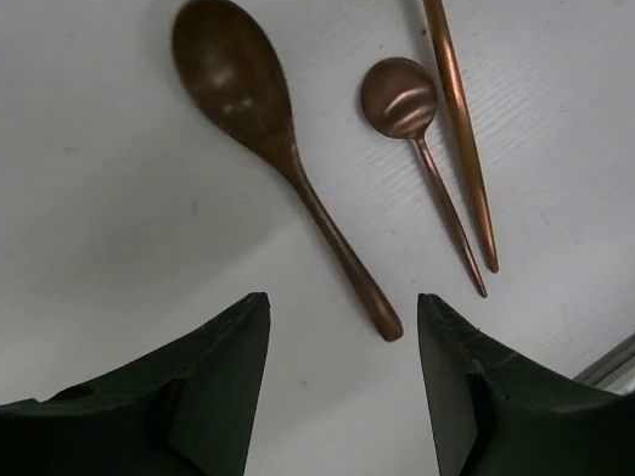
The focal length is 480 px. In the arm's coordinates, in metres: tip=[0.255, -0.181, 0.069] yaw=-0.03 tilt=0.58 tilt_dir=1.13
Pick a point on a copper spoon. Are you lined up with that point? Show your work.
Copper spoon: at (399, 101)
Where the gripper would land: (310, 243)
Error right in the image ~ 0.035 m
Error up in the image ~ 0.057 m
Image right, in the arm's axes = (cos(yaw), sin(yaw)) = (cos(-0.03), sin(-0.03)) = (1.000, -0.030)
Image up, in the arm's axes = (-sin(yaw), cos(yaw)) = (0.030, 1.000)
Move = error right * image right + error up * image up = 0.035 * (1.000, -0.030) + 0.057 * (0.030, 1.000) = (0.037, 0.056) m
Target = tip + move = (0.255, -0.181) + (0.037, 0.056) = (0.292, -0.125) m
Length of the move = sqrt(0.037**2 + 0.056**2) = 0.067 m
Lined up (within 0.02 m)? 0.067 >= 0.02, so no
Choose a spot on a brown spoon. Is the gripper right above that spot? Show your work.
Brown spoon: at (229, 68)
Where the gripper would land: (310, 243)
Error right in the image ~ -0.026 m
Error up in the image ~ 0.069 m
Image right, in the arm's axes = (cos(yaw), sin(yaw)) = (cos(-0.03), sin(-0.03)) = (1.000, -0.030)
Image up, in the arm's axes = (-sin(yaw), cos(yaw)) = (0.030, 1.000)
Move = error right * image right + error up * image up = -0.026 * (1.000, -0.030) + 0.069 * (0.030, 1.000) = (-0.024, 0.070) m
Target = tip + move = (0.255, -0.181) + (-0.024, 0.070) = (0.231, -0.111) m
Length of the move = sqrt((-0.024)**2 + 0.070**2) = 0.074 m
Lined up (within 0.02 m)? 0.074 >= 0.02, so no
